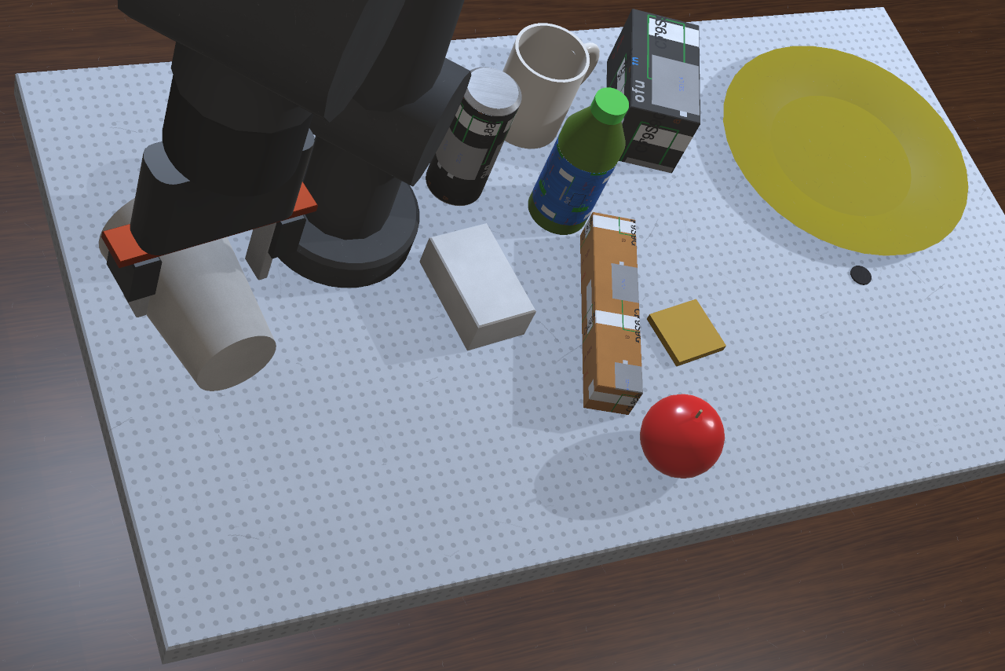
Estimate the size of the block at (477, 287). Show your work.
True size ≈ 10.3 cm
Edge pixels: (448, 232), (505, 338)
Size in the image = √((505 - 448)² + (338 - 232)²) = 120 px
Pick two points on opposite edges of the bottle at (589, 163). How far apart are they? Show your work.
True size ≈ 5.4 cm
Edge pixels: (554, 146), (610, 174)
Size in the image = √((610 - 554)² + (174 - 146)²) = 63 px
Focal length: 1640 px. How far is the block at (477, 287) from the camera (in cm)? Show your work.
Distance from the camera = focal length × true size / size in the image = 1640 × 10.3 / 120 = 140.8 cm
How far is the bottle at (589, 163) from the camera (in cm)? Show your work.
Distance from the camera = focal length × true size / size in the image = 1640 × 5.4 / 63 = 140.6 cm
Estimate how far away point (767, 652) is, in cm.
236.5
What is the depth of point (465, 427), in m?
1.349
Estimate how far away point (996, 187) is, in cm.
303.6
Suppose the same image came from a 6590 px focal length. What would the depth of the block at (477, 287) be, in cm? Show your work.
Distance from the camera = focal length × true size / size in the image = 6590 × 10.3 / 120 = 565.6 cm
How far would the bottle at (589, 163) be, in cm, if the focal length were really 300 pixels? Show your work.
Distance from the camera = focal length × true size / size in the image = 300 × 5.4 / 63 = 25.7 cm
